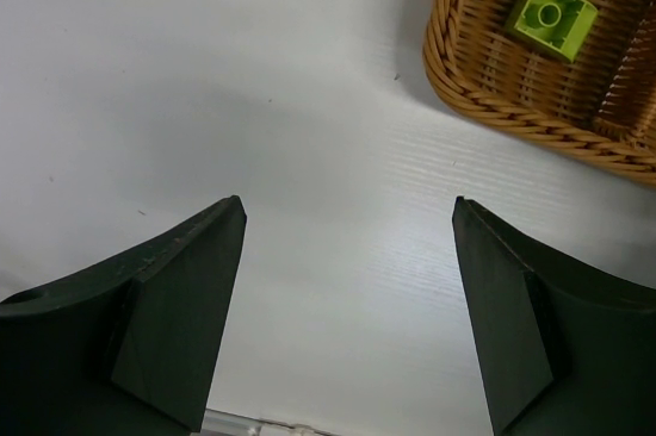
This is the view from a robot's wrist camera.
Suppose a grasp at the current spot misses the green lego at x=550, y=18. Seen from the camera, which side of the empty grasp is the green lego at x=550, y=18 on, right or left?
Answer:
right
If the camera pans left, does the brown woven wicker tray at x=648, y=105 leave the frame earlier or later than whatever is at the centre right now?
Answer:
earlier
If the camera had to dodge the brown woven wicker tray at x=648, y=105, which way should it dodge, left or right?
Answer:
left
